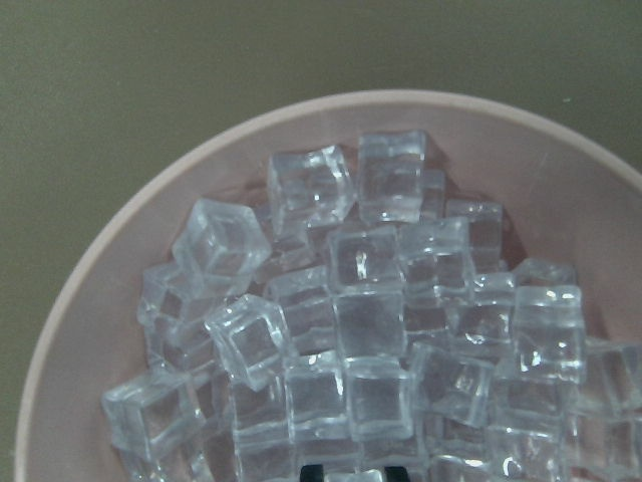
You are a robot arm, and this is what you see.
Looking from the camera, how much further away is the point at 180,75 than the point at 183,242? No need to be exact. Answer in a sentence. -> Along the optical axis, the point at 180,75 lies beyond the point at 183,242 by 0.08 m.
